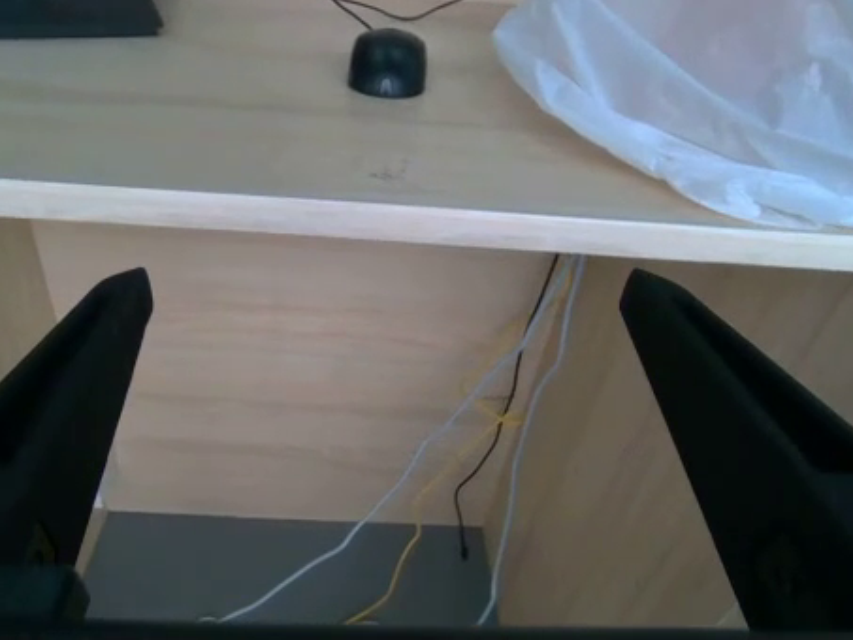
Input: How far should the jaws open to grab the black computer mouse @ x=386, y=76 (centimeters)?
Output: 4.6
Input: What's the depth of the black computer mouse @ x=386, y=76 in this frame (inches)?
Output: 14.5
